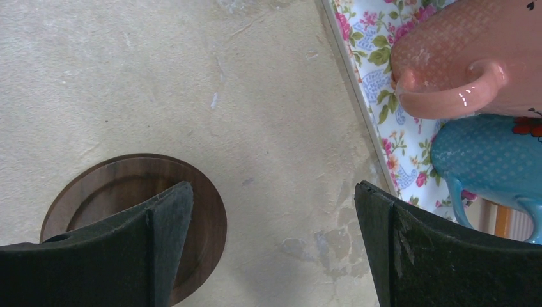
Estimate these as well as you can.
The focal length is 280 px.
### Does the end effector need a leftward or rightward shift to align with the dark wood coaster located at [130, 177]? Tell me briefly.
My answer: left.

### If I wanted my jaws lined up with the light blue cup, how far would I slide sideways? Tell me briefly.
For the light blue cup: 155 millimetres to the right.

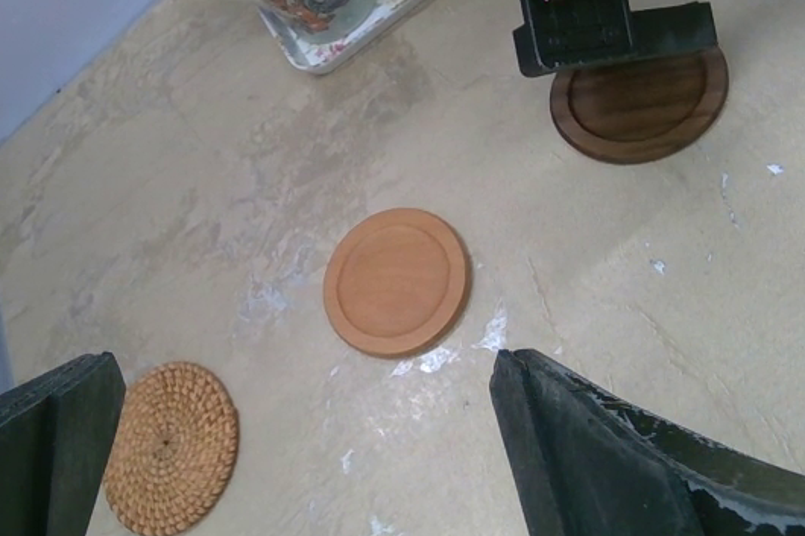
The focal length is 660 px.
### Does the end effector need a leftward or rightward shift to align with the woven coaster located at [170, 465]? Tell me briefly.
My answer: left.

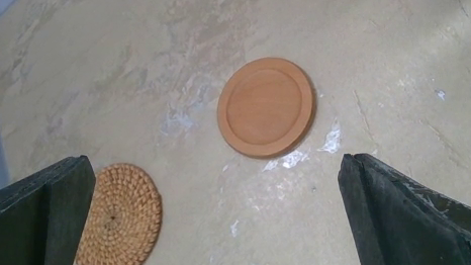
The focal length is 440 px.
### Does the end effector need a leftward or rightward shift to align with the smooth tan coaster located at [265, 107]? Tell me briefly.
My answer: right.

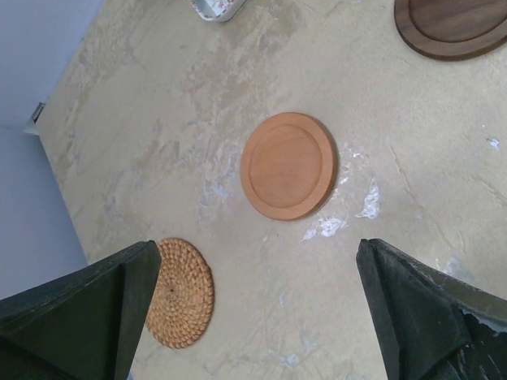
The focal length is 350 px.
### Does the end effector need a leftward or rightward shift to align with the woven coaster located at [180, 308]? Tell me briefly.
My answer: left.

